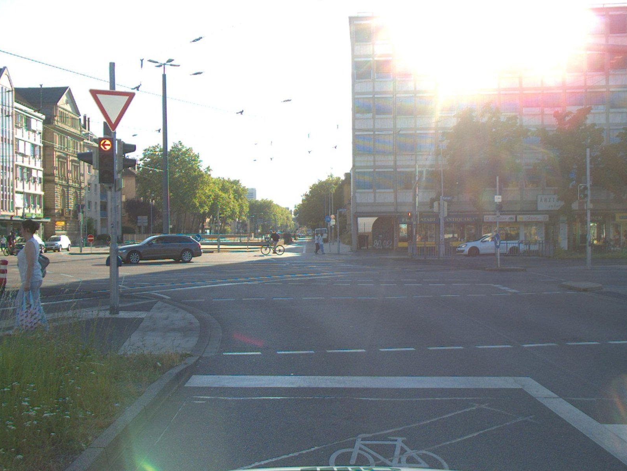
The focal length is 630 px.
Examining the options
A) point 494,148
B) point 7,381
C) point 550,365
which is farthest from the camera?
point 494,148

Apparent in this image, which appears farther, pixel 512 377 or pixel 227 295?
pixel 227 295

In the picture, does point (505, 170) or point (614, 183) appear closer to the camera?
point (614, 183)

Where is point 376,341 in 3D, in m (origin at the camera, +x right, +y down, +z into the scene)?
(0.90, 1.44, 9.10)

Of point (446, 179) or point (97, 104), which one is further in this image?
point (446, 179)

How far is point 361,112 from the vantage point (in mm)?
55369

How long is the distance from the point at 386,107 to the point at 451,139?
7958 mm

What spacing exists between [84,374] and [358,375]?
2.87 m

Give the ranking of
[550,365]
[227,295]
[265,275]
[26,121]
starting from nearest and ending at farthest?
[550,365] < [227,295] < [265,275] < [26,121]

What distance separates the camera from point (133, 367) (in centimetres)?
623

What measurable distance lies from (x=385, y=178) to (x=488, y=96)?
11.1 metres

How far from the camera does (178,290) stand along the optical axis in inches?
672

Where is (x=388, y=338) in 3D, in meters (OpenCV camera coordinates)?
(1.10, 1.43, 9.23)

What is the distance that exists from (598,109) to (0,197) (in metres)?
61.5

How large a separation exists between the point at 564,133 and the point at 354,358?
44759 millimetres

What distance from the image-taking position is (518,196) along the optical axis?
5431 centimetres

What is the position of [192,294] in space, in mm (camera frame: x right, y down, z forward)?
(-3015, 1395, 15868)

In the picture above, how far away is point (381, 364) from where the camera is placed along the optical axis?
7.47m

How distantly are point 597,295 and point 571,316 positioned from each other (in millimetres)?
4069

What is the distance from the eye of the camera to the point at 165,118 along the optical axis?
49.1m

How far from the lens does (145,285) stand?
741 inches

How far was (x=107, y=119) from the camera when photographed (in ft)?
38.3

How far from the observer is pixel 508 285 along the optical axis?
59.0 feet
